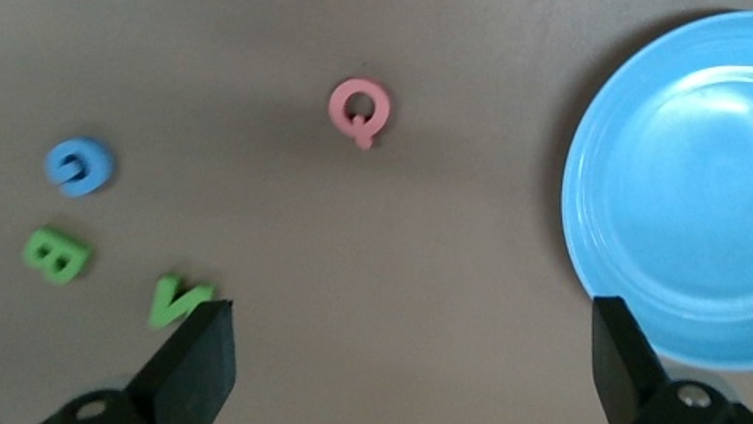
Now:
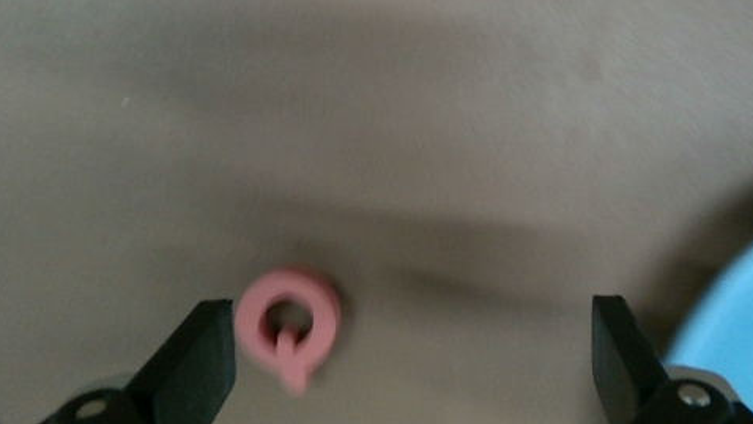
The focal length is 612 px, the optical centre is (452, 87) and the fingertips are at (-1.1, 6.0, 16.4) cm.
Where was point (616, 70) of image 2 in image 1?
out of view
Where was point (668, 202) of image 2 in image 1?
[585, 41]
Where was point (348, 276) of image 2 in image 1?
[395, 86]
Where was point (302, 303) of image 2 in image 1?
[368, 95]
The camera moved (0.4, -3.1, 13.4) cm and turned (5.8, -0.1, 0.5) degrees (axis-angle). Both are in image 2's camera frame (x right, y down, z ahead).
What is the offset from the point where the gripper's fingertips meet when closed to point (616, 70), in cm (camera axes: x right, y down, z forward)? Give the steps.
Same point in image 1: out of view, so can't triangulate
Depth by eye ≈ 19.8 cm
Right of the camera = (x − centre x) × depth ÷ focal length = (616 − 452) × 19.8 ÷ 612 = 5.3 cm
Down from the camera = (y − centre y) × depth ÷ focal length = (70 − 87) × 19.8 ÷ 612 = -0.6 cm
From the fingertips = (right, down, depth) − fingertips = (5.3, -0.6, 19.8) − (-1.1, 6.0, 16.4) = (6.4, -6.6, 3.4) cm
Between the fingers? no
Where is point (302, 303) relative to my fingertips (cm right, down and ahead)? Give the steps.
Same point in image 1: (368, 95)
Lens distortion: small
Corrected for the turn = (368, 95) rotated by (-5.8, 0.1, -0.5) degrees = (369, 158)
Shift in y = 158 − 303 = -145 px
Pixels from centre = 158 − 87 = 71 px
Depth = (focal length × move down − pixels from centre × move ahead) ÷ shift = (612 × (-3.1) − 71 × 13.4) ÷ (-145) = (-1897.2 − 951.4) ÷ (-145) = -2848.6 ÷ (-145) = 19.6 cm
Right of the camera = (x − centre x) × depth ÷ focal length = (302 − 452) × 19.6 ÷ 612 = -4.8 cm
Down from the camera = (y − centre y) × depth ÷ focal length = (303 − 87) × 19.6 ÷ 612 = 6.9 cm
From the fingertips = (right, down, depth) − fingertips = (-4.8, 6.9, 19.6) − (-1.1, 6.0, 16.4) = (-3.7, 0.9, 3.2) cm
Between the fingers? no
